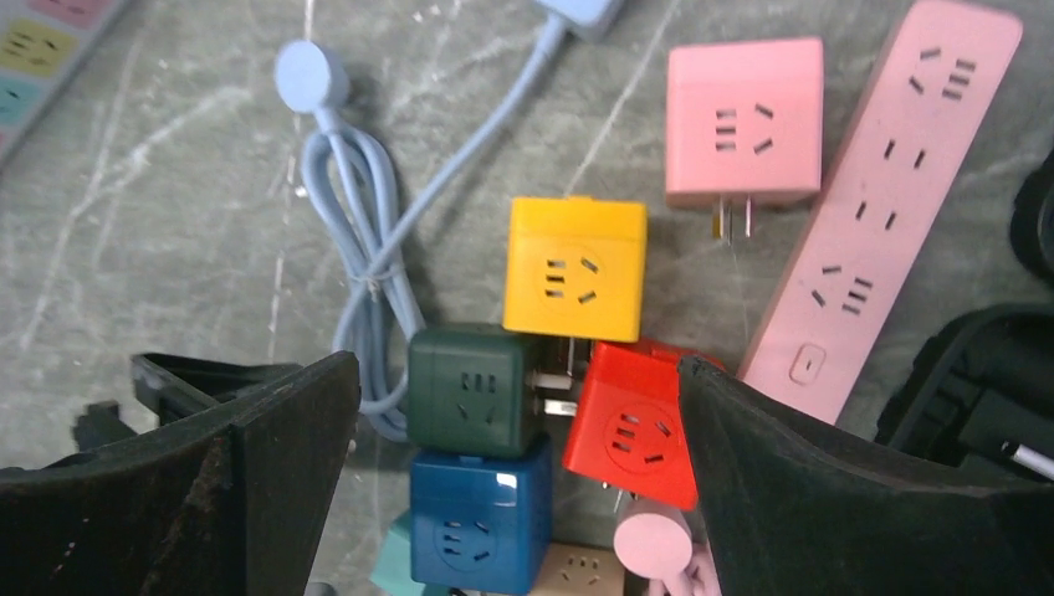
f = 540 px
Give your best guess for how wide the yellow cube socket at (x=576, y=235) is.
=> Approximately 5.8 cm.
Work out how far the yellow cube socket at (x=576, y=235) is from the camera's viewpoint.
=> Depth: 22.9 cm.
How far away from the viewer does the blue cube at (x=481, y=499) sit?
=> 24.4 cm, roughly.
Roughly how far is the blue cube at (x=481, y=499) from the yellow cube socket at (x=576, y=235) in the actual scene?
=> They're about 12.6 cm apart.
